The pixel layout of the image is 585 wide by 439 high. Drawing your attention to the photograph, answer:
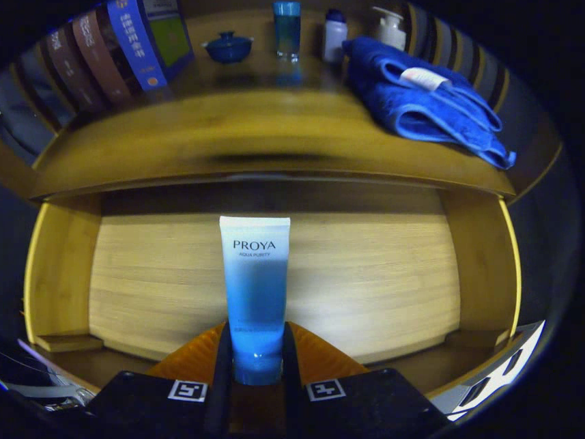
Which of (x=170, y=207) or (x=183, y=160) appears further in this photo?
(x=170, y=207)

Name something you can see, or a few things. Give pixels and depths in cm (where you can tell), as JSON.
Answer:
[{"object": "open drawer", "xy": [62, 280]}, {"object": "dark cap", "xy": [335, 16]}, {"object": "white pump bottle", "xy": [389, 27]}, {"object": "small blue lidded bowl", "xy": [229, 47]}, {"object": "blue towel", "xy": [424, 103]}, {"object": "tube", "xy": [254, 288], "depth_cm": 10.9}]

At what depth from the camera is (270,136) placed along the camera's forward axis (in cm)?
16.2

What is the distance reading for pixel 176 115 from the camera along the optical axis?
17.4 cm

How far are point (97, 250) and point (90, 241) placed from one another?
0.02m

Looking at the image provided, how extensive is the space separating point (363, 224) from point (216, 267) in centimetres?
17.6

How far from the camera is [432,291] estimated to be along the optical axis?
0.23 m

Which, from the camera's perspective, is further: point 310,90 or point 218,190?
point 218,190

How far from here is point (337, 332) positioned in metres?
0.20

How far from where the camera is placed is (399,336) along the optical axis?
0.20 metres

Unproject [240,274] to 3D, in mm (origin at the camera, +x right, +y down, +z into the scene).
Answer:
(-26, 31, 107)

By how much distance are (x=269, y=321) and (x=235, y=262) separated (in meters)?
0.04

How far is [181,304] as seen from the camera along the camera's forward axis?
0.666ft

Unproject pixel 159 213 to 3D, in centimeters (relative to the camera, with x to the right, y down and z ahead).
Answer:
(-16.4, -1.2, 24.3)

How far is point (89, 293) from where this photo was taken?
188 millimetres

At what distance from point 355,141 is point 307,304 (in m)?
0.18

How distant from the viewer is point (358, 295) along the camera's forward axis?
0.729 feet

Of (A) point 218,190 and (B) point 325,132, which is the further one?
(A) point 218,190
